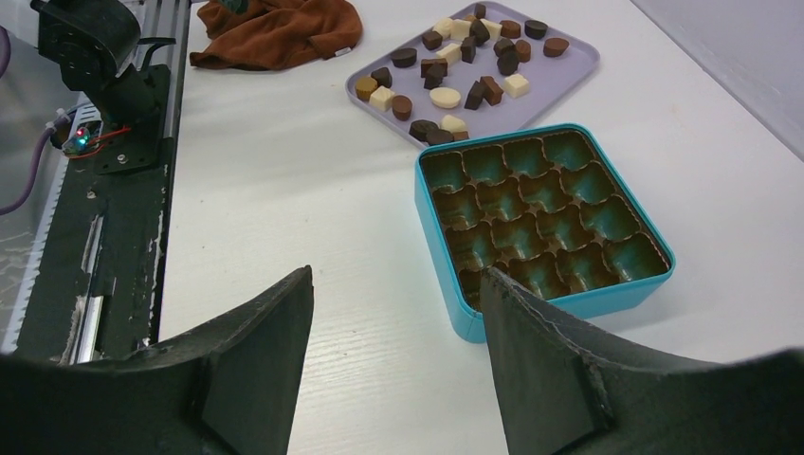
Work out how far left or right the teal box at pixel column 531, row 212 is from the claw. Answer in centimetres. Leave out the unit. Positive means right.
12.0
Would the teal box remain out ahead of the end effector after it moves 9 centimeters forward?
yes
